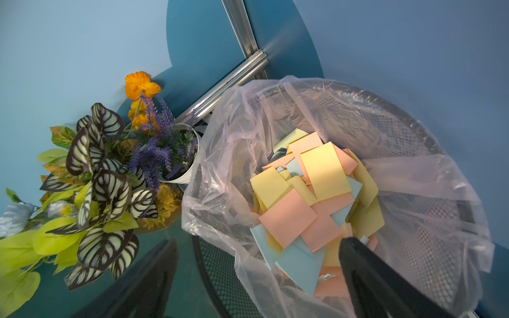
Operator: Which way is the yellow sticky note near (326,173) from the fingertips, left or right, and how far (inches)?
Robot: Right: 3.9 inches.
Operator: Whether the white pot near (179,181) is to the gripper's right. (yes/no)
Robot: No.
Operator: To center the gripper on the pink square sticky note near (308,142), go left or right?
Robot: Right.
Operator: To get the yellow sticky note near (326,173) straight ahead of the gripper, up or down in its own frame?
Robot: Down.
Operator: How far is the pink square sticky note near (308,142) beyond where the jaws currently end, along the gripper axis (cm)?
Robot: About 17.2 centimetres.
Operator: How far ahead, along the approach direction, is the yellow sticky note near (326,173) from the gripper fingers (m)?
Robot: About 0.146 metres.
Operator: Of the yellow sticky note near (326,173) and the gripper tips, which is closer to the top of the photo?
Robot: The yellow sticky note near (326,173).
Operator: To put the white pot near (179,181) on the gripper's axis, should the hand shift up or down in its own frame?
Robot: Down.
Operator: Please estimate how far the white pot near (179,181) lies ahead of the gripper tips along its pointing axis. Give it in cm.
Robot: About 26.6 centimetres.
